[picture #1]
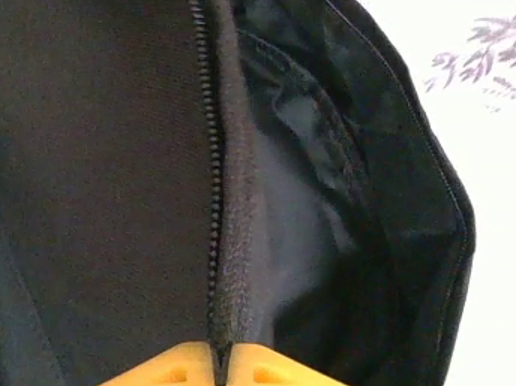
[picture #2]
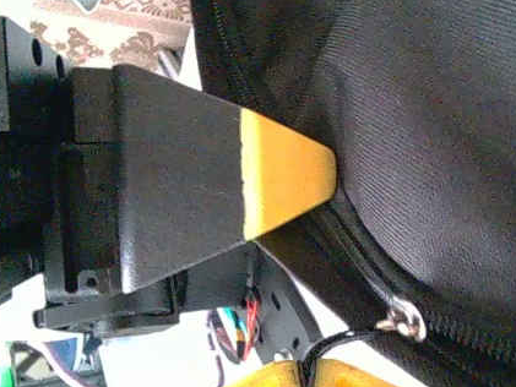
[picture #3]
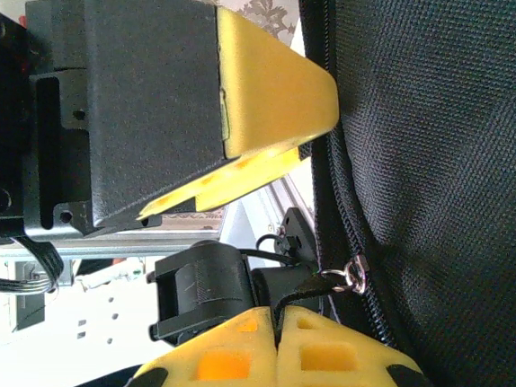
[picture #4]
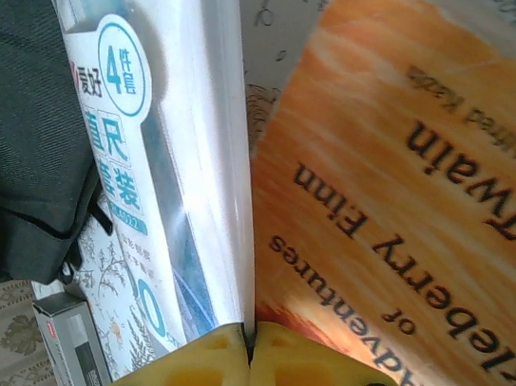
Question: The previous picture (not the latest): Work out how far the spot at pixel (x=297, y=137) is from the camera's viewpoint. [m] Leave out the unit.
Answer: 0.089

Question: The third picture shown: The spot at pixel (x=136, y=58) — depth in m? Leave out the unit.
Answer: 0.078

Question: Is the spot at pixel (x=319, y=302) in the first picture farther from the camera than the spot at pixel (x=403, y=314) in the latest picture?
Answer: yes

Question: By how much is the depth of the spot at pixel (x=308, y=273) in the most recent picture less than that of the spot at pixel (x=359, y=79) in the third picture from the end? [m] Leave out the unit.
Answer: 0.048

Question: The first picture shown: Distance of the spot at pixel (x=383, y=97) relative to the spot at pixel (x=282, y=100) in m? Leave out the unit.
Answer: 0.086

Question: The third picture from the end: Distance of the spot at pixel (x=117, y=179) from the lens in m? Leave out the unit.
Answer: 0.130

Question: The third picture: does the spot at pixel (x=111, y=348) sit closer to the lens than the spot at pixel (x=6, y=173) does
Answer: no

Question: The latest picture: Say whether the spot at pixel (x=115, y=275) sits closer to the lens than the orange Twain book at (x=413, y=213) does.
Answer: no

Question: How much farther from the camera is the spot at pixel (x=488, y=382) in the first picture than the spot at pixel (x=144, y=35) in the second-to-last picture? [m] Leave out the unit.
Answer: 0.259

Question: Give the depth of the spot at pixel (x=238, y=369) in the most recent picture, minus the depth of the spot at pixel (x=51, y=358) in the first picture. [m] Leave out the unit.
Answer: -0.160

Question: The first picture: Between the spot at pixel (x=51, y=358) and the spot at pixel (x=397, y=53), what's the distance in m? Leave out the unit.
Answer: 0.180

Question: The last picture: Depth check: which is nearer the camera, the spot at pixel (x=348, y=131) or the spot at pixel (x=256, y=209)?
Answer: spot at pixel (x=348, y=131)

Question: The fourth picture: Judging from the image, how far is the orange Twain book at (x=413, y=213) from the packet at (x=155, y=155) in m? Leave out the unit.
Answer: 0.063

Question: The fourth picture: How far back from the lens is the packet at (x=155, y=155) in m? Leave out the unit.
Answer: 0.096

